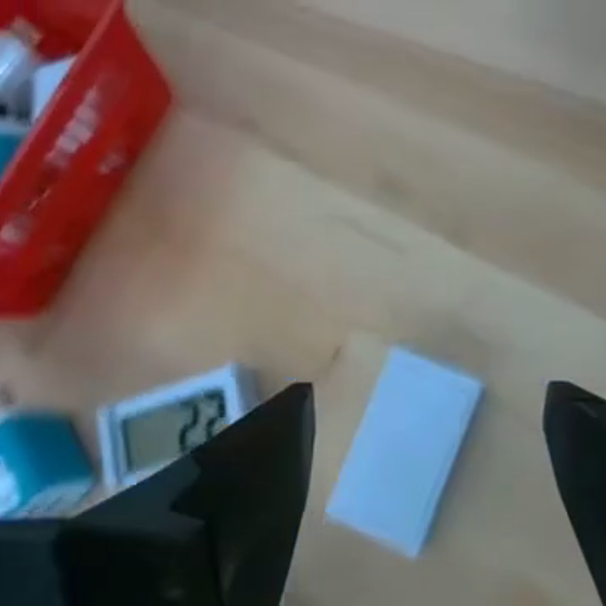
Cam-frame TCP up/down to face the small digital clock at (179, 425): down
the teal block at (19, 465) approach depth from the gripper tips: 70 mm
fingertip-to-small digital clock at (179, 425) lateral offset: 89 mm to the left
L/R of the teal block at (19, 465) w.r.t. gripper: left
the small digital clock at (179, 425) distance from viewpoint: 208 mm
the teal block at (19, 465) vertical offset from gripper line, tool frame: 67 mm down
